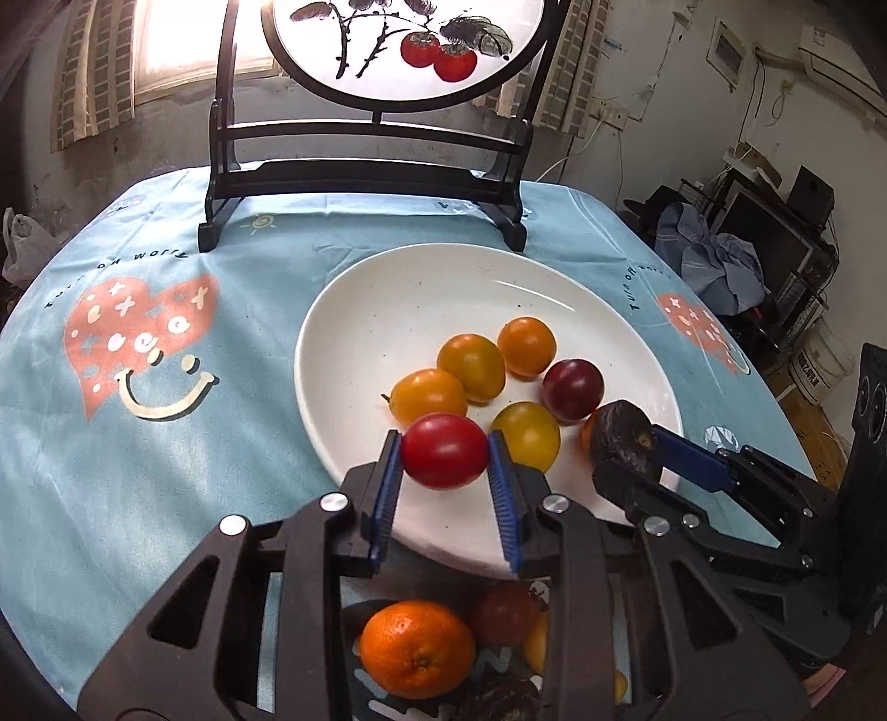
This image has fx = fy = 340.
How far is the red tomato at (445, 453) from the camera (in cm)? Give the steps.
Physical size ~ 2.7 cm
Edge pixels: (445, 412), (445, 489)
Size in pixels = 489 - 412 = 77 px
Distance from the camera = focal length * physical size / size in pixels = 340 * 2.7 / 77 = 11.9 cm
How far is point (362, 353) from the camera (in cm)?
21.0
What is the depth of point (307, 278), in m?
0.254
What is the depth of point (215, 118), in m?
0.219
